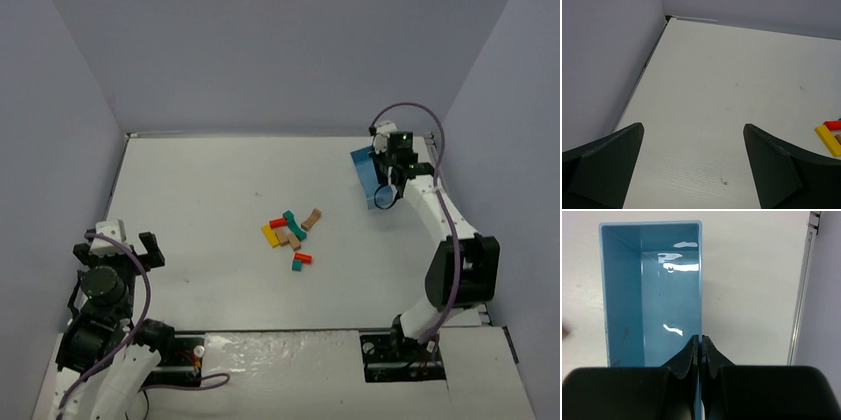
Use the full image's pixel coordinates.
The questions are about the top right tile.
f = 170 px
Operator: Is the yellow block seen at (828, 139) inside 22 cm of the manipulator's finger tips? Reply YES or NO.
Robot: NO
